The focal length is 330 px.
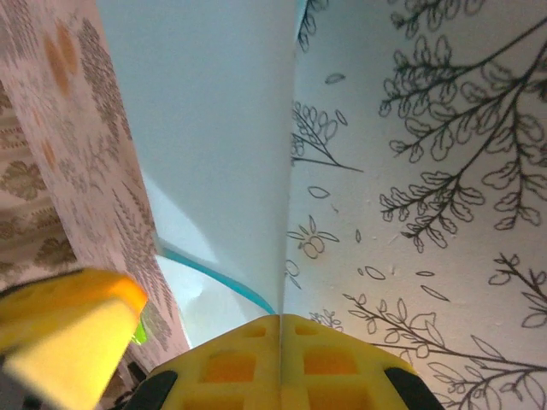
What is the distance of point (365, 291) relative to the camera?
8.4cm

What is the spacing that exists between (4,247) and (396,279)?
677 millimetres

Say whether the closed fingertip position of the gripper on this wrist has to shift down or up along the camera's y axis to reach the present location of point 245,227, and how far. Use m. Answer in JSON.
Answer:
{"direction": "up", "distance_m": 0.029}

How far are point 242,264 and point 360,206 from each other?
0.044 m

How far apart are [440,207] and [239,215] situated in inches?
2.08

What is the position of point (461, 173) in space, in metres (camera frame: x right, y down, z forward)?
(0.032, -0.005, 0.057)

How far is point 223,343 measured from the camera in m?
0.074

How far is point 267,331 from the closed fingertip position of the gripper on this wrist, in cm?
1.5

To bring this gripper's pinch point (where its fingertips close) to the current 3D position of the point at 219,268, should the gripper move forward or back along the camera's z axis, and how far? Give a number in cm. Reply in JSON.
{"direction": "forward", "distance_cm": 1.9}

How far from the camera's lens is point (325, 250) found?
0.089 m

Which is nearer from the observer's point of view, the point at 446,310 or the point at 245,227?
the point at 446,310

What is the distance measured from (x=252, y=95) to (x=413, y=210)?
0.043 m

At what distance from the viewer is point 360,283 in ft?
0.275

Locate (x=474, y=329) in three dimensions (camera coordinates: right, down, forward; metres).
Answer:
(0.039, 0.024, 0.065)

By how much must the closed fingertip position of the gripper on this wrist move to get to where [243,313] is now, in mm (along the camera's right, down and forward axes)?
(-12, 1, 19)

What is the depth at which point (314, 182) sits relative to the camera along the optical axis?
0.083m

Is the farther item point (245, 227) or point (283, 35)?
point (245, 227)

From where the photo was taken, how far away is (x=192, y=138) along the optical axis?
3.81 inches

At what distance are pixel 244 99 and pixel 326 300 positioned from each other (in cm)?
5.9

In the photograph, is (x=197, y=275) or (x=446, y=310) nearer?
(x=446, y=310)

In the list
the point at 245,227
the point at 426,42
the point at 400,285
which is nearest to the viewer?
the point at 426,42

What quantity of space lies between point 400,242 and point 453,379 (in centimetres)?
3.3

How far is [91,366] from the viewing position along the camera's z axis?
12.0cm

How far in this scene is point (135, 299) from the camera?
145mm

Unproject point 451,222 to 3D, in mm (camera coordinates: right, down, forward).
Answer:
(32, 3, 61)

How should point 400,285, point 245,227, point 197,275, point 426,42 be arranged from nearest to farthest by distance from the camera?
point 426,42 < point 400,285 < point 245,227 < point 197,275

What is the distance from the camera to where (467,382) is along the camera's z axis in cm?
7.0
